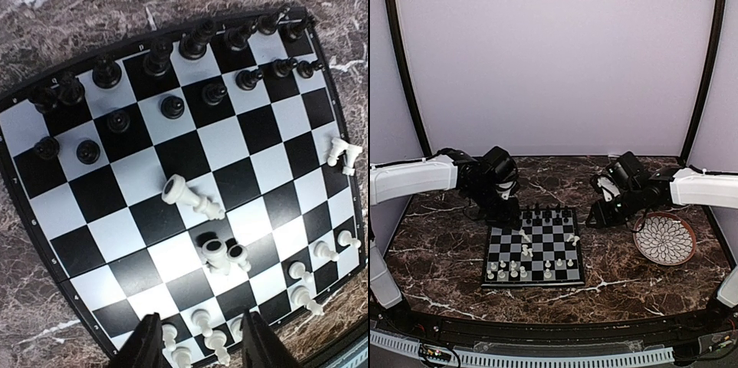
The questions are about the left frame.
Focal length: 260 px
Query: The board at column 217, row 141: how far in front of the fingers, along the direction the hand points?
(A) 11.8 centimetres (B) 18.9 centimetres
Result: A
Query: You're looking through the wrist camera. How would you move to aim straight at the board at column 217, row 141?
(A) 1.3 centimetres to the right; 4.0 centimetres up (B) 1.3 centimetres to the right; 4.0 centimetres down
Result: A
